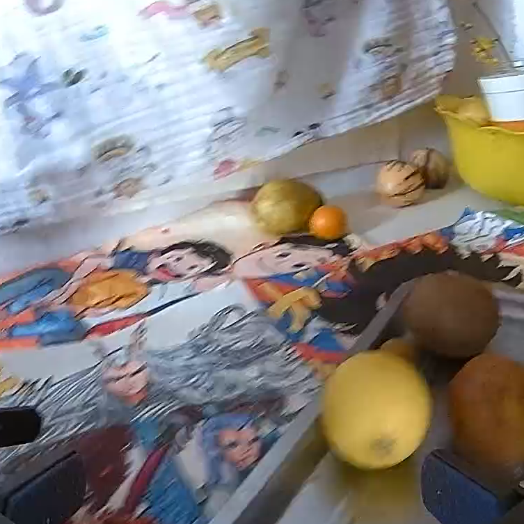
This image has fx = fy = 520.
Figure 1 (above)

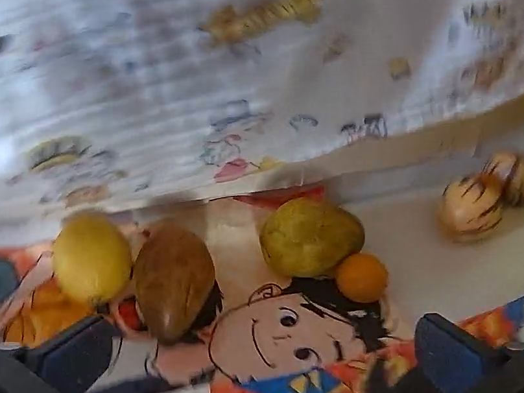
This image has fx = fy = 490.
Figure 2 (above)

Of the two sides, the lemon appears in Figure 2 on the left.
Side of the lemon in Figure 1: right.
